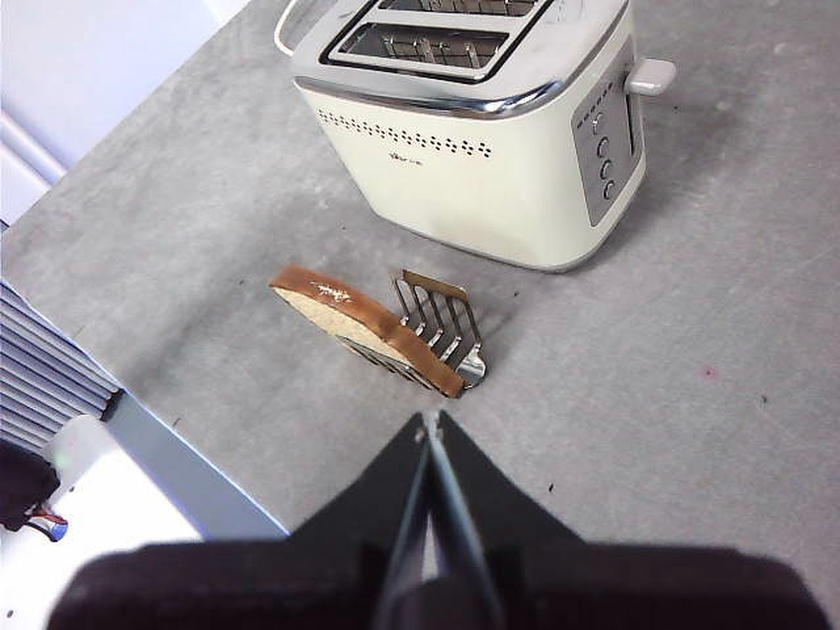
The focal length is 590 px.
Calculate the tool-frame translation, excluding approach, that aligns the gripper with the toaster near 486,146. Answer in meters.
0.035 meters to the right, 0.035 meters up
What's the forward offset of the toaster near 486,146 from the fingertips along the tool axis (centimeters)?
28.4 centimeters
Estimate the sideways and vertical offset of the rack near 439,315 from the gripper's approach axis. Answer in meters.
0.007 meters to the right, 0.109 meters down
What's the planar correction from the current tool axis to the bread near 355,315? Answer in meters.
0.045 meters to the left, 0.057 meters down
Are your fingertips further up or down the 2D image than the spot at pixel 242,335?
down
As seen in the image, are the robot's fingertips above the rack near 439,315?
no
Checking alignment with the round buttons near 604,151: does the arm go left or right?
right
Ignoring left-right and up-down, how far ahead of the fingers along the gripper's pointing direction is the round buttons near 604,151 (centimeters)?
31.5 centimeters
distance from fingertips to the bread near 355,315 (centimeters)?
23.5 centimeters
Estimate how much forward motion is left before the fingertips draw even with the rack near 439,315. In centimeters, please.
35.6 centimeters
